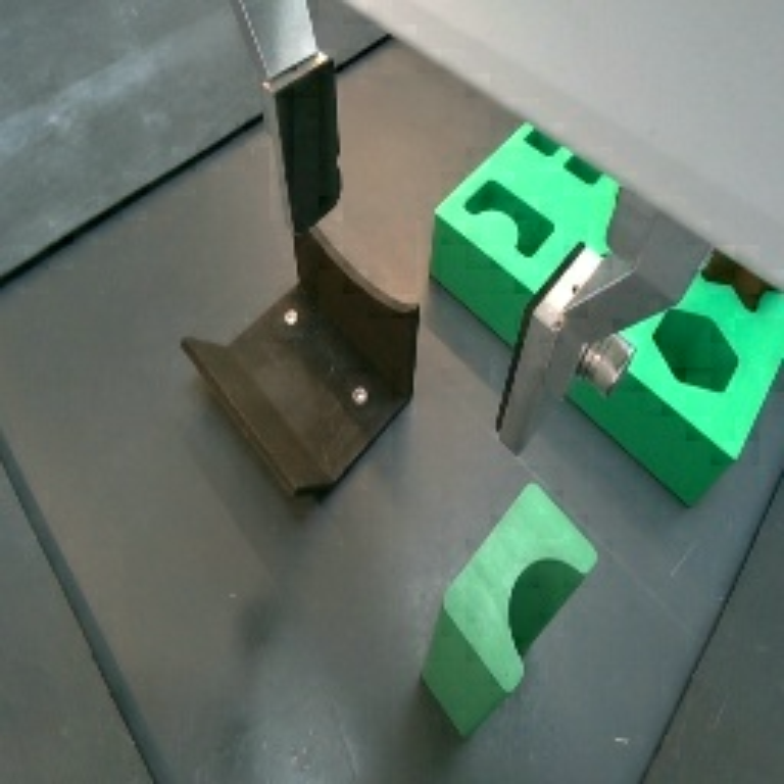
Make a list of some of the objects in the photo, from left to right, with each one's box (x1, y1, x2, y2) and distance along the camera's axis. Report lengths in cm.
black curved bracket: [184, 230, 420, 493], 34.3 cm
green shape sorter block: [423, 484, 597, 735], 19.2 cm
green shape sorter block: [432, 126, 619, 343], 37.5 cm
green block with notch: [432, 126, 784, 505], 33.1 cm
green shape sorter block: [570, 276, 784, 505], 33.1 cm
brown star-shaped peg: [701, 251, 772, 312], 32.4 cm

